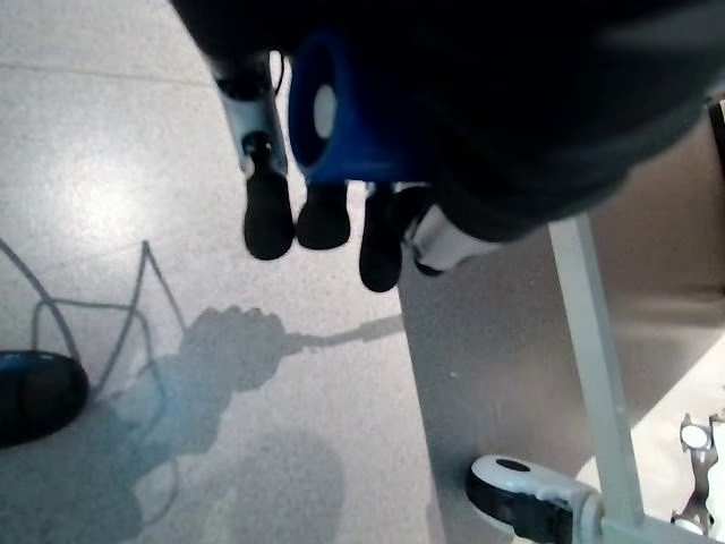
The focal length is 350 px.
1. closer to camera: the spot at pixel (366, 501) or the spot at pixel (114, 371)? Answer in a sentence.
In the depth comparison of the spot at pixel (366, 501) and the spot at pixel (114, 371), the closer one is the spot at pixel (114, 371).
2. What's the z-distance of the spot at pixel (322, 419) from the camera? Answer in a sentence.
Seen from the camera, the spot at pixel (322, 419) lies at a depth of 0.391 m.
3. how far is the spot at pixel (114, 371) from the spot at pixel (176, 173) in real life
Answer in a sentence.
The segment joining the spot at pixel (176, 173) and the spot at pixel (114, 371) has a length of 0.189 m.
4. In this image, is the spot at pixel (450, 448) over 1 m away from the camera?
Nope.
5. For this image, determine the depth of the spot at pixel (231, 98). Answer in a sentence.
The camera sees the spot at pixel (231, 98) at a depth of 0.107 m.
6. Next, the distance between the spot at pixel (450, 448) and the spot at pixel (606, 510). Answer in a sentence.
The distance from the spot at pixel (450, 448) to the spot at pixel (606, 510) is 0.180 m.
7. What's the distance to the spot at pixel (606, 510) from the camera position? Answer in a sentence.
In this image, the depth of the spot at pixel (606, 510) is roughly 0.380 m.
